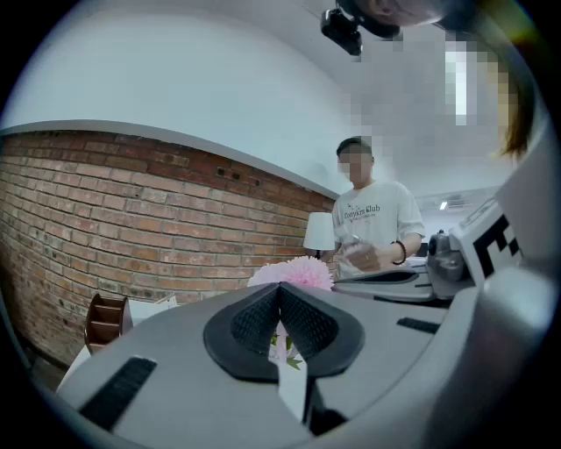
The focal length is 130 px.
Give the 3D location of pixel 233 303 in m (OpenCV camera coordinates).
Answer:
(-0.029, 0.052, 0.074)

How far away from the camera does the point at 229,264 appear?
568 mm

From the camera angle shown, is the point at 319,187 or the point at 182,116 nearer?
the point at 182,116

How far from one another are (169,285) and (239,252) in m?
0.34

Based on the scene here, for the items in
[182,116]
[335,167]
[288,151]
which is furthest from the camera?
[335,167]

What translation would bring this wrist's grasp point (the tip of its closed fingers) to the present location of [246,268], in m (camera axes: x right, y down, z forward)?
(-0.168, 0.173, 0.502)

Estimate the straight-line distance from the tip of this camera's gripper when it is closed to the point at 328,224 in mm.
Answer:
555

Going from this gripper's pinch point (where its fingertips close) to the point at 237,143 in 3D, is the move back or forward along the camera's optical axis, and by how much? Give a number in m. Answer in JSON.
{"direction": "forward", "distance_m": 0.360}

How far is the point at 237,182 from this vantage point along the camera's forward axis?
1.995 ft

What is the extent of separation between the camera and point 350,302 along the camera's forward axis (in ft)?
0.23

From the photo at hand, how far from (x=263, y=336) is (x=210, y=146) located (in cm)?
58.9

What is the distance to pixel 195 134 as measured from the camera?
15.04 inches

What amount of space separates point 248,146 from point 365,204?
609 millimetres

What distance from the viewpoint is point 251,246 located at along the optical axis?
0.63 meters

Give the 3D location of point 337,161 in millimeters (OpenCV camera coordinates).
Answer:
(414, -437, 864)

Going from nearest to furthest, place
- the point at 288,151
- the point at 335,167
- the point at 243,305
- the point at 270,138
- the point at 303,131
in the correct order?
the point at 243,305 < the point at 270,138 < the point at 288,151 < the point at 303,131 < the point at 335,167

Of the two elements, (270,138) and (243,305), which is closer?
(243,305)

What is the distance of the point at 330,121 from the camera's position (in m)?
0.89

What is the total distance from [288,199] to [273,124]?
41.3 centimetres

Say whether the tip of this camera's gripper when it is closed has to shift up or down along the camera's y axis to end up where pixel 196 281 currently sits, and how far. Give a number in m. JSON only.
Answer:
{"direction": "down", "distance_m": 0.203}

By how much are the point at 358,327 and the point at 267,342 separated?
0.08 meters

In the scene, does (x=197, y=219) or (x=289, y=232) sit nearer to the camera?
(x=197, y=219)

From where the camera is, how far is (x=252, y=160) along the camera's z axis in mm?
541

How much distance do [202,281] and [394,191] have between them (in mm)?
968

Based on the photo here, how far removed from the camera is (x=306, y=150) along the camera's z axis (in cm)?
68.9

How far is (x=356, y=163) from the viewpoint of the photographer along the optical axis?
0.58 metres

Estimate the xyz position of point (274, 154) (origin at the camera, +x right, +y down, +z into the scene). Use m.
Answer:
(-0.023, -0.310, 0.568)
